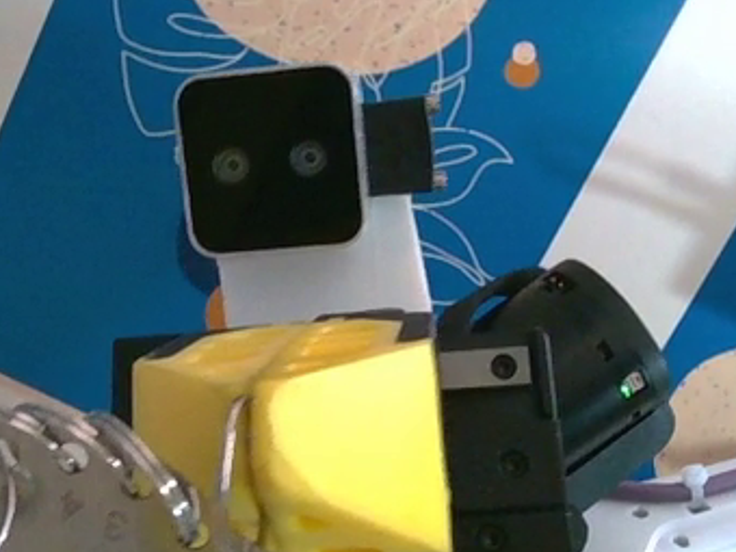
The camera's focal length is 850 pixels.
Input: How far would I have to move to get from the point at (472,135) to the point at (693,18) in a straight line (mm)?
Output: 183 millimetres
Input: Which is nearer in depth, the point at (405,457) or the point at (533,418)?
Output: the point at (405,457)
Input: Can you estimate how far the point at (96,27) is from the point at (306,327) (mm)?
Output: 532 millimetres
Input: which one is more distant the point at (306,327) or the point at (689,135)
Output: the point at (689,135)
